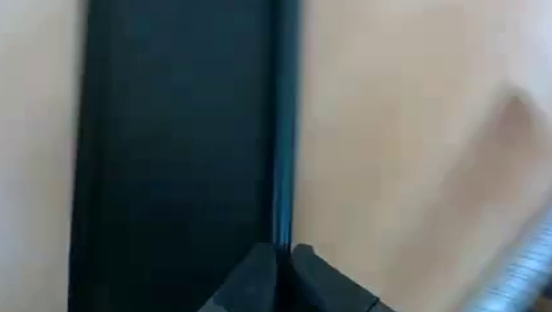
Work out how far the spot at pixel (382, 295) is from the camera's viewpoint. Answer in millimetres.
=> The depth is 125 millimetres.
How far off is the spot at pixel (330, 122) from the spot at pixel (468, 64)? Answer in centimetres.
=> Roughly 5 centimetres.
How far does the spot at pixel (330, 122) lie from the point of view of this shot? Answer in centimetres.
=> I'd say 12 centimetres.
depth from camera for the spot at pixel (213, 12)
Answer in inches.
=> The depth is 4 inches.
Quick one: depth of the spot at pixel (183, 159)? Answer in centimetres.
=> 10 centimetres, roughly.
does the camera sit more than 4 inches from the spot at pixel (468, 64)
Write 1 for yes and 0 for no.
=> 1
